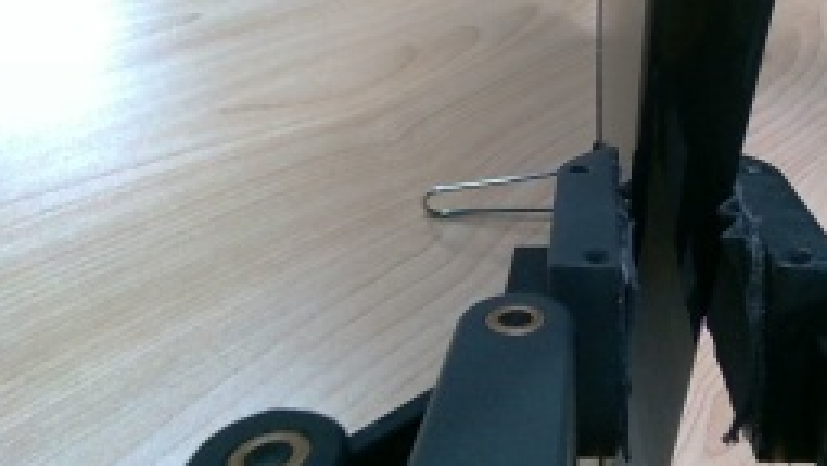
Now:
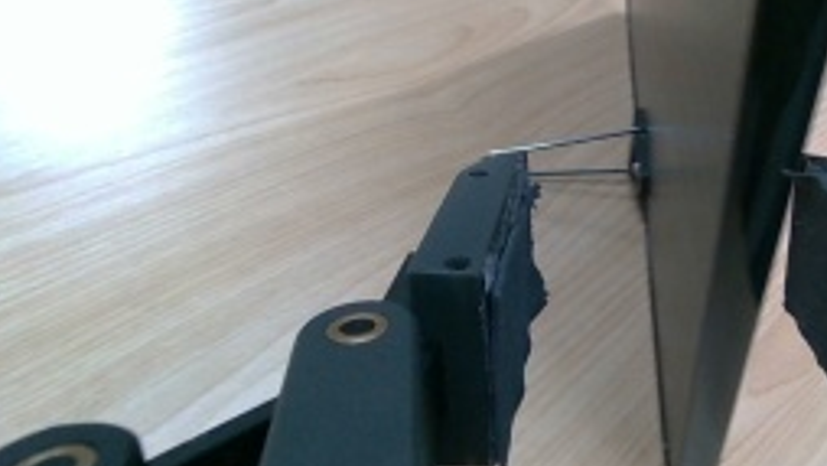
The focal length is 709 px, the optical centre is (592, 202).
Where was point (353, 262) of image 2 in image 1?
[272, 318]
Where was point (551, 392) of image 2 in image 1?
hidden
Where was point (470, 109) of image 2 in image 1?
[412, 139]
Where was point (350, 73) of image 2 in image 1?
[279, 99]
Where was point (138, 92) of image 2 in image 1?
[32, 122]
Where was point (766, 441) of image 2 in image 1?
out of view
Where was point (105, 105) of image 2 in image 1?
out of view
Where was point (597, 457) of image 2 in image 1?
out of view
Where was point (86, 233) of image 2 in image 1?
out of view
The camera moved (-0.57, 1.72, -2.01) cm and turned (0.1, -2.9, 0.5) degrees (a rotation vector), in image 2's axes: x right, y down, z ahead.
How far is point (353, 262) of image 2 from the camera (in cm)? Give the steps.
In image 1: (272, 318)
Lens distortion: small
With the camera's turn undone = (272, 318) rotated by (-0.1, 2.9, -0.5) degrees = (315, 319)
Disparity in y = 319 − 262 = 57 px
Pixels from centre = 319 − 202 = 117 px
Depth = (focal length × move down − pixels from centre × move ahead) ÷ disparity = (709 × 1.72 − 117 × (-2.01)) ÷ 57 = (1219.48 − (-235.17)) ÷ 57 = 1454.65 ÷ 57 = 25.5 cm
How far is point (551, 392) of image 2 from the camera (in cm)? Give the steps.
In image 1: hidden, so can't triangulate
Depth by eye ≈ 24.7 cm
